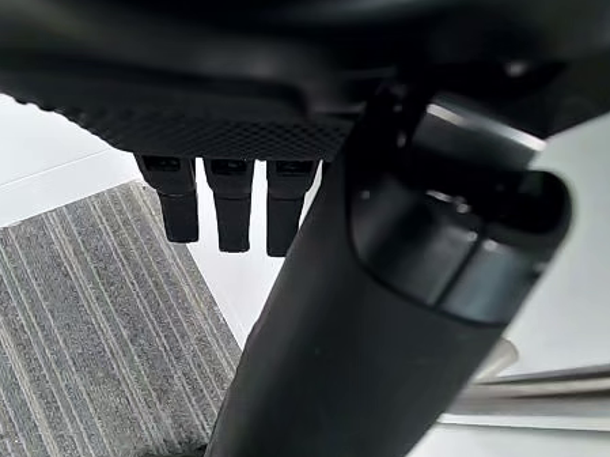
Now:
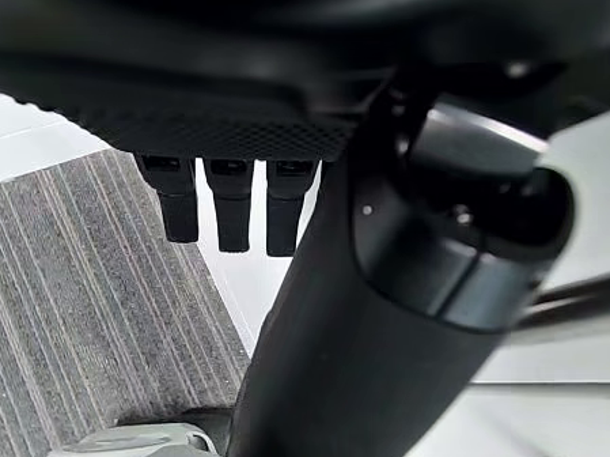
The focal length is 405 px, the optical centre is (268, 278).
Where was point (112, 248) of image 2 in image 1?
[119, 285]
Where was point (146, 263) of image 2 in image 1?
[153, 298]
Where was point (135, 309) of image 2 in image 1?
[144, 345]
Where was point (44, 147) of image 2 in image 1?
[48, 192]
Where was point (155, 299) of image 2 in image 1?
[164, 334]
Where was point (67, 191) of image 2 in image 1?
[73, 231]
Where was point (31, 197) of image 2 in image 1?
[38, 240]
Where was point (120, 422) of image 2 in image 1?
out of view
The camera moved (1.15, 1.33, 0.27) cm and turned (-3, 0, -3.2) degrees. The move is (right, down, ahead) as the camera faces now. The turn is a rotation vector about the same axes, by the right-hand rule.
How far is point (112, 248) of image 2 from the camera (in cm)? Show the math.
In image 1: (119, 285)
Lens distortion: small
Without the rotation = (119, 285) rotated by (3, 0, 3.2) degrees = (119, 255)
Parallax in x = 119 - 112 = 7 px, too small to triangulate
Depth ≈ 71.1 cm
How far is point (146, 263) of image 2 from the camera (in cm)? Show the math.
In image 1: (153, 298)
Lens distortion: small
Without the rotation = (153, 298) rotated by (3, 0, 3.2) degrees = (153, 270)
Parallax in x = 153 - 146 = 7 px, too small to triangulate
Depth ≈ 71.7 cm
